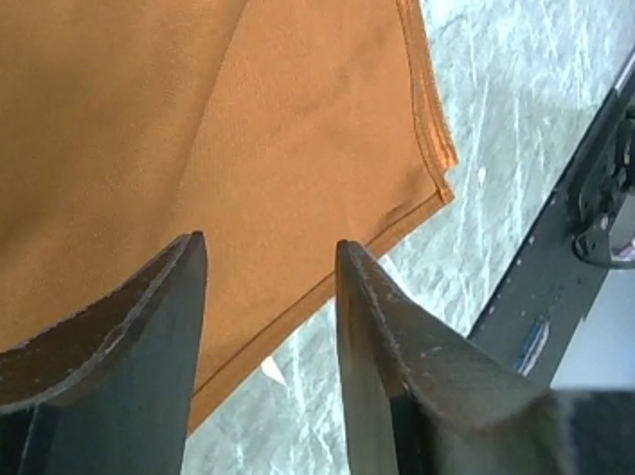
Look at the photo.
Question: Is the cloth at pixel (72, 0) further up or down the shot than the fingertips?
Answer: up

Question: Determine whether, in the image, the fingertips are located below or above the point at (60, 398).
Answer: above

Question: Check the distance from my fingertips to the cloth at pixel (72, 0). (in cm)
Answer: 9.9

